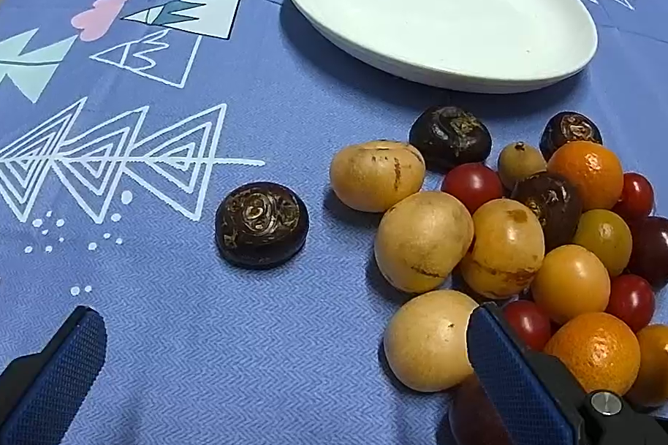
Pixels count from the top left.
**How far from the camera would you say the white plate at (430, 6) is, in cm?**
Roughly 34.4 centimeters.

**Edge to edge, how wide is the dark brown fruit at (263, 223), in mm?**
Roughly 43 millimeters.

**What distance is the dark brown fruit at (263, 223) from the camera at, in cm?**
Roughly 20.2 centimeters.

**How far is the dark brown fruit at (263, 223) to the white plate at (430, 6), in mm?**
Roughly 255 millimeters.

